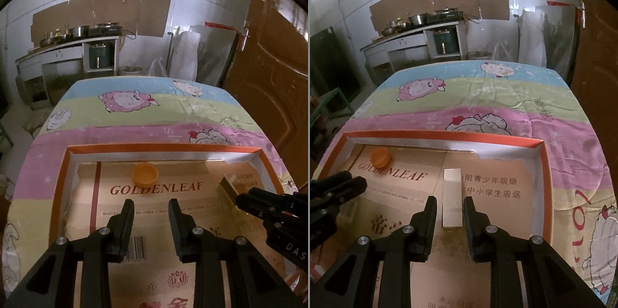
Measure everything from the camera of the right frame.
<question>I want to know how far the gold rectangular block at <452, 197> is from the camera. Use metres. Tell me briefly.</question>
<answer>Somewhere near 0.128 m.</answer>
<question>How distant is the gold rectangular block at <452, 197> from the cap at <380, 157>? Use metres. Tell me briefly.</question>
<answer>It comes to 0.118 m.</answer>
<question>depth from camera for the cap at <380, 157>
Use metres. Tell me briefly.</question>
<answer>I'd estimate 0.178 m.</answer>
